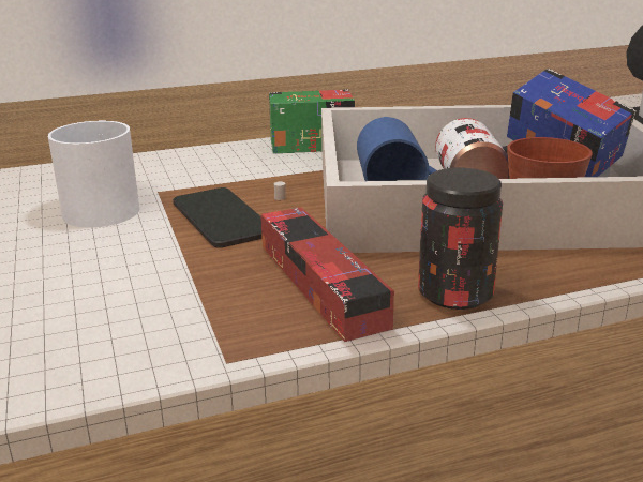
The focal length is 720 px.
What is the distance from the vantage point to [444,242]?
0.625 m

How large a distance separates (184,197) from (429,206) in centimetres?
36.7

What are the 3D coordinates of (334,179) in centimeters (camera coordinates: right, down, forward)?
(1.4, -6.4, 74.6)

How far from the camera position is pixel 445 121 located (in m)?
0.997

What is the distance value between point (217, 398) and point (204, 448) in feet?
4.266

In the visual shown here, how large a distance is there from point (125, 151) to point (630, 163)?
2.033 feet

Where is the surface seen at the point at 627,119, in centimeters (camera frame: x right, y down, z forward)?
(34.5, -13.7, 81.9)

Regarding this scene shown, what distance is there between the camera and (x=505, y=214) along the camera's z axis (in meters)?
0.745

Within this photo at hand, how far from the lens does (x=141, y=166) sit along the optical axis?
1.016m

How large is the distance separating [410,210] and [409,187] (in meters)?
0.025

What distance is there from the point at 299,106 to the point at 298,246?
40.0cm

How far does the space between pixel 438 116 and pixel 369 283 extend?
0.445m

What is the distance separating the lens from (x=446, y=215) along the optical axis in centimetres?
61.4

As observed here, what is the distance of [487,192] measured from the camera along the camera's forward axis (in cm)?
60.7

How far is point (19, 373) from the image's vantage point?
57.5 centimetres

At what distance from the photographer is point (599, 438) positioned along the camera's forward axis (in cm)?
180.4

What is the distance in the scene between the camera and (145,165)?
1020 millimetres

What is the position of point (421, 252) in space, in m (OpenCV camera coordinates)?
(0.090, 0.010, 0.655)
